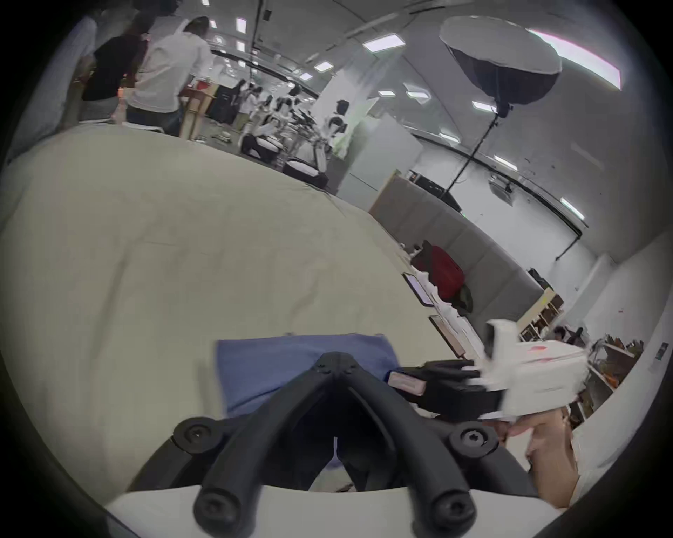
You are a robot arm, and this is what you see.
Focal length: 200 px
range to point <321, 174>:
111 in
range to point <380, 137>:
105 in
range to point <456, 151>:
223 in
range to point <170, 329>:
6 in
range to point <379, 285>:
21 in
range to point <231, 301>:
9 in
